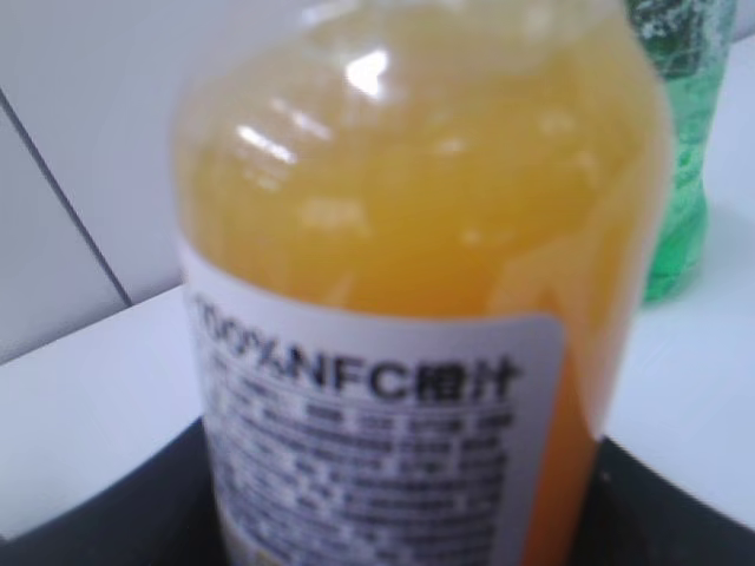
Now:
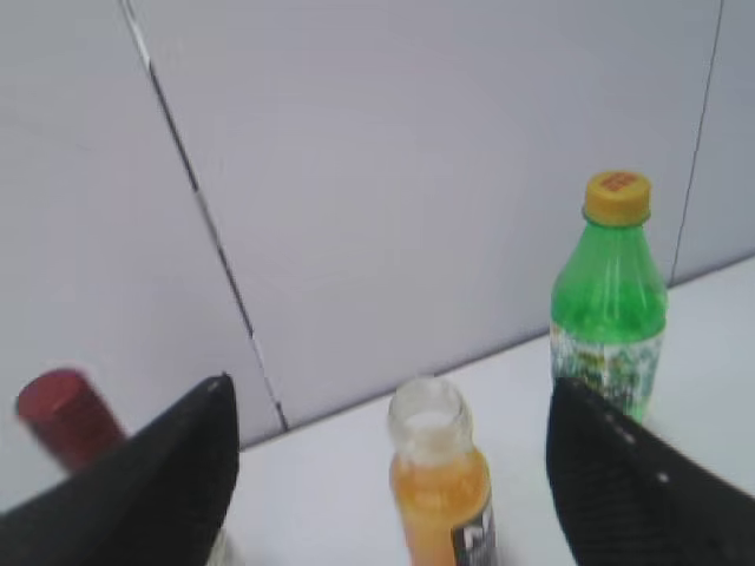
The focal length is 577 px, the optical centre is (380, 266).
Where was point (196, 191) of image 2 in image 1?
out of view
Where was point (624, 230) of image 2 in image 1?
out of view
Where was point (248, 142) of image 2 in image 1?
out of view
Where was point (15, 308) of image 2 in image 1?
out of view
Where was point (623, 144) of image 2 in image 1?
out of view
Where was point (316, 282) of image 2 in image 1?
out of view
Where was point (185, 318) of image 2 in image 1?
out of view
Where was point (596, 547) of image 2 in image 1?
on the gripper
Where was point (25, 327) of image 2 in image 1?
out of view
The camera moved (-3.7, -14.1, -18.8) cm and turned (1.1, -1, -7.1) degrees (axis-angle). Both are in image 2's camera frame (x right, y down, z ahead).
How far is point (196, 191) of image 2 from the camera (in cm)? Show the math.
Same point in image 1: out of view, so can't triangulate
Depth ≈ 37.5 cm
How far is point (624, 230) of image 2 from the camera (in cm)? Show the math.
Same point in image 1: out of view, so can't triangulate
Depth ≈ 31.7 cm
